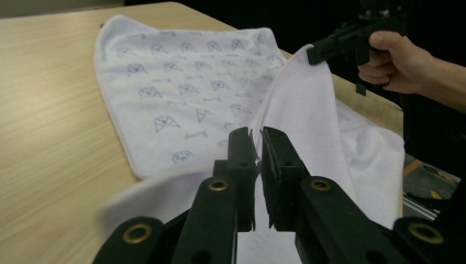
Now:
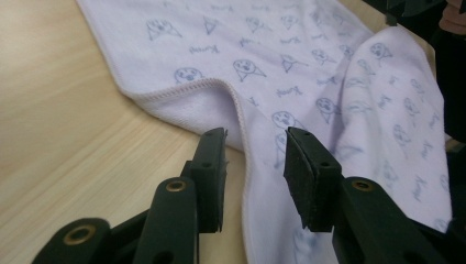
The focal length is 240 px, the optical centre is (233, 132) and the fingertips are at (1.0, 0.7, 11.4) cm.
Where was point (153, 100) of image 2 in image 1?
[157, 178]
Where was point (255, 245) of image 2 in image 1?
out of view
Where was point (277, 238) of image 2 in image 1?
out of view
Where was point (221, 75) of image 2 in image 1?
[208, 154]
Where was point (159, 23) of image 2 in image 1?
[164, 118]
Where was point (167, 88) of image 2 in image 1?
[167, 168]
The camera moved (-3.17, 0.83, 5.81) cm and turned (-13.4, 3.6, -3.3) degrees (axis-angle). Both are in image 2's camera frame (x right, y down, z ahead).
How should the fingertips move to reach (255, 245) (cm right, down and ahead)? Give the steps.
In image 1: out of view, so can't triangulate
Depth ≈ 10.2 cm
Right of the camera = (x − centre x) × depth ÷ focal length = (255 − 233) × 10.2 ÷ 240 = 0.9 cm
Down from the camera = (y − centre y) × depth ÷ focal length = (245 − 132) × 10.2 ÷ 240 = 4.8 cm
From the fingertips = (right, down, depth) − fingertips = (0.9, 4.8, 10.2) − (1.0, 0.7, 11.4) = (-0.1, 4.1, -1.2) cm
Would the fingertips close on that exact spot? no
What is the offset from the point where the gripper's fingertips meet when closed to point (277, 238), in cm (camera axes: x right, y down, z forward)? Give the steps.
In image 1: out of view, so can't triangulate
Depth ≈ 11.6 cm
Right of the camera = (x − centre x) × depth ÷ focal length = (277 − 233) × 11.6 ÷ 240 = 2.1 cm
Down from the camera = (y − centre y) × depth ÷ focal length = (238 − 132) × 11.6 ÷ 240 = 5.1 cm
From the fingertips = (right, down, depth) − fingertips = (2.1, 5.1, 11.6) − (1.0, 0.7, 11.4) = (1.1, 4.4, 0.2) cm
Would the fingertips close on that exact spot? no
